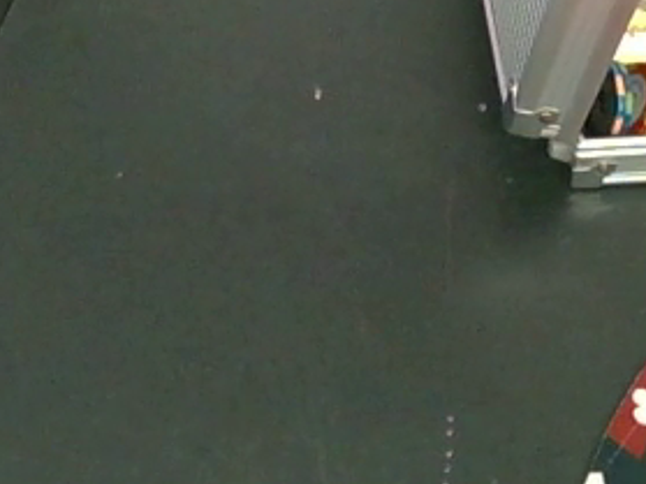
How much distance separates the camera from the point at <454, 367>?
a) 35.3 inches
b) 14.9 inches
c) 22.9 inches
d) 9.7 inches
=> b
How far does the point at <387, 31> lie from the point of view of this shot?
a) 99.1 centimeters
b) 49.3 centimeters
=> b
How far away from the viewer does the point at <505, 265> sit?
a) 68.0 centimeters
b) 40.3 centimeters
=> b
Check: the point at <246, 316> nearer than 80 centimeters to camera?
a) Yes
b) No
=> a
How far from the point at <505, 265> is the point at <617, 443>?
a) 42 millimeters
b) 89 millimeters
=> b
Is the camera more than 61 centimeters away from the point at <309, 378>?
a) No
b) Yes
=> a
